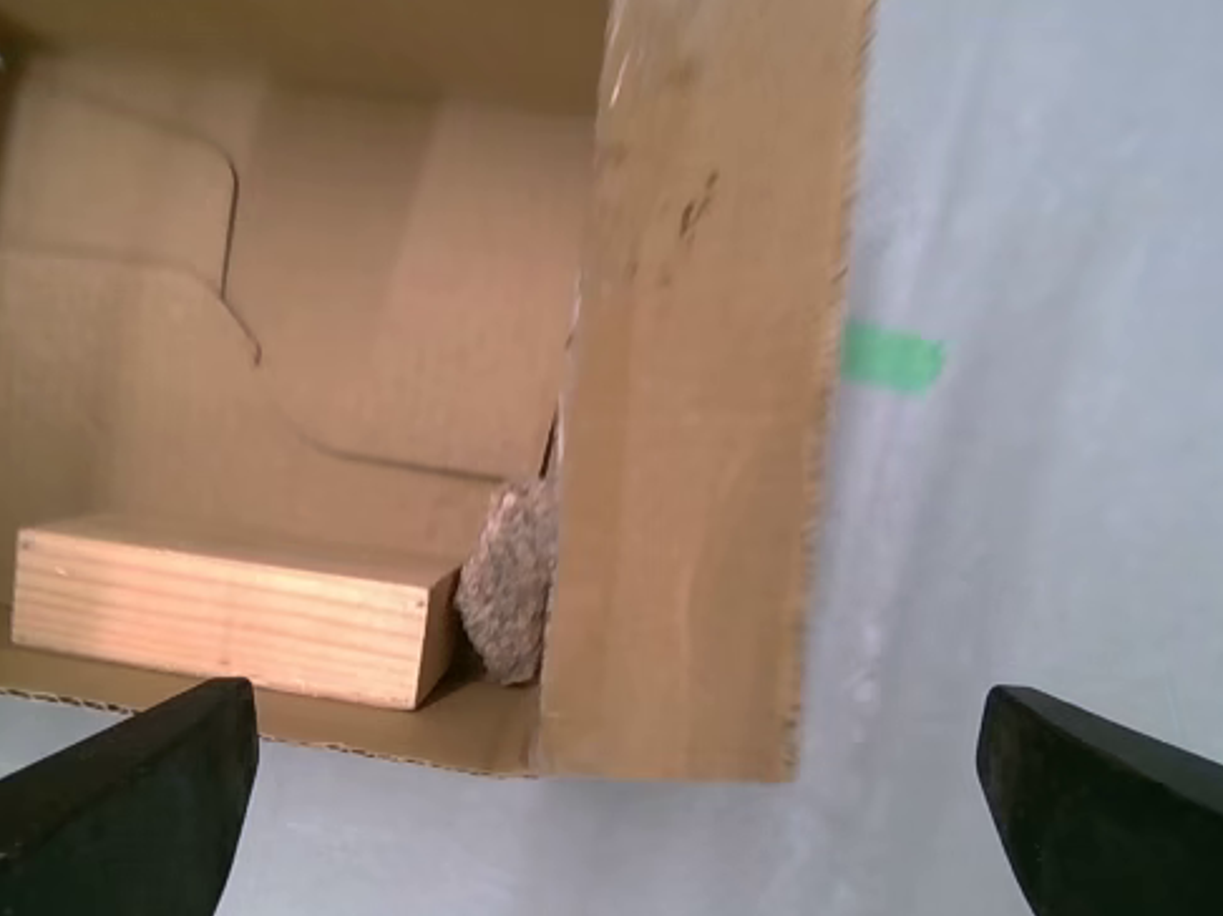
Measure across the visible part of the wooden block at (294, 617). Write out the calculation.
Physical size ≈ 12.8 cm
Edge pixels: (15, 580), (452, 638)
Apparent size = √((452 - 15)² + (638 - 580)²) = 441 px
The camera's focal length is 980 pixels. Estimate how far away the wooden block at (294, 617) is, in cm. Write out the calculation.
Distance = focal length × physical size / apparent size = 980 × 12.8 / 441 = 28.4 cm
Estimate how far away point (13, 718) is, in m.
0.346
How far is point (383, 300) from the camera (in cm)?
33.4
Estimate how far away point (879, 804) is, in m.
0.324
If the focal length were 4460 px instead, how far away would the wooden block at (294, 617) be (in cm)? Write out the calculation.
Distance = focal length × physical size / apparent size = 4460 × 12.8 / 441 = 129.5 cm
